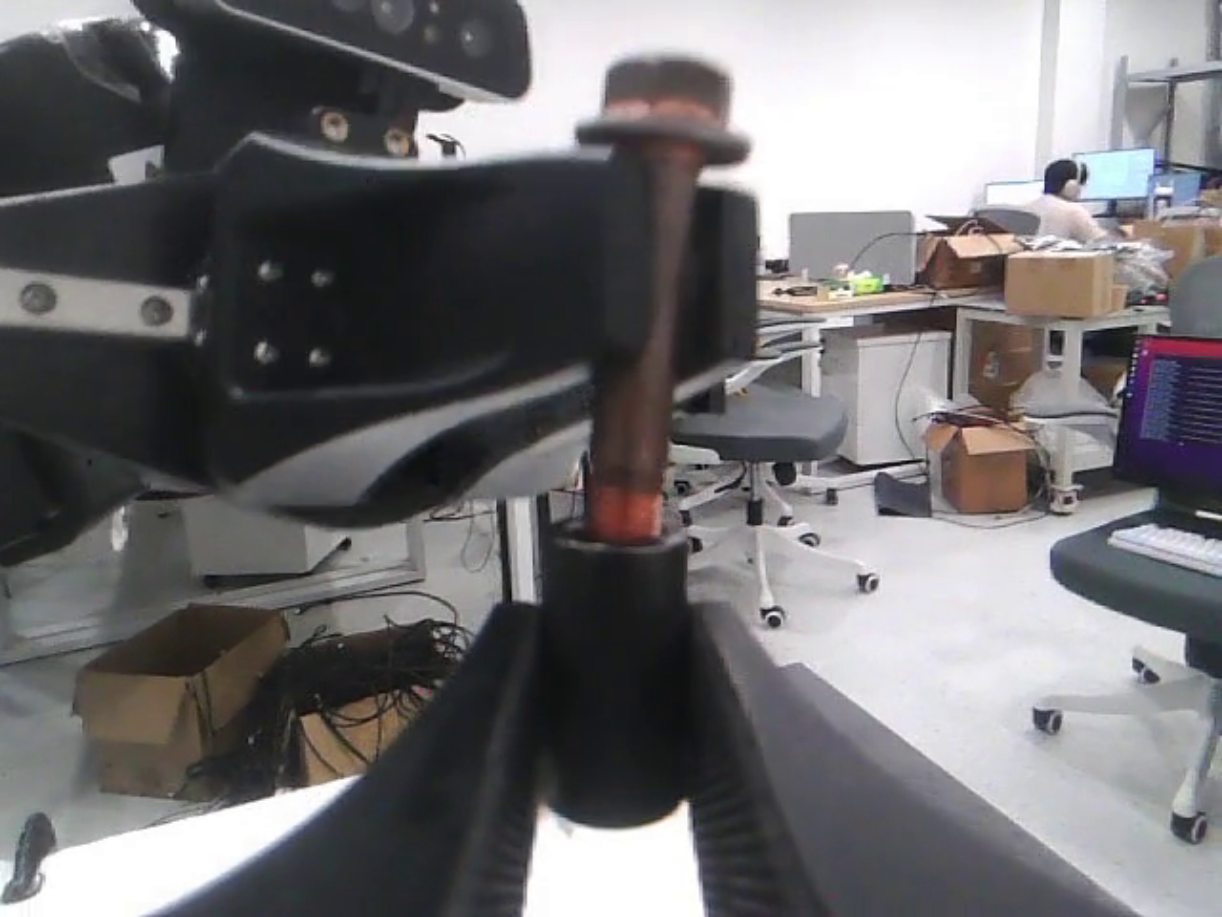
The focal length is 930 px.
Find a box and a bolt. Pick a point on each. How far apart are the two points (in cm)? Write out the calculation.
Box: at (163, 698), depth ≈ 177.8 cm
Bolt: at (41, 300), depth ≈ 13.4 cm
Gap across the image ≈ 94.5 cm
Depth gap = 177.8 - 13.4 = 164.4 cm
Straight-line distance = √(gap across the image² + depth gap²) = √(94.5² + 164.4²) = 189.6 cm
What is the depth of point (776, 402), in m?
2.778
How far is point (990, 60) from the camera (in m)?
4.640
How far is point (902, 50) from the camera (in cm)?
450.6
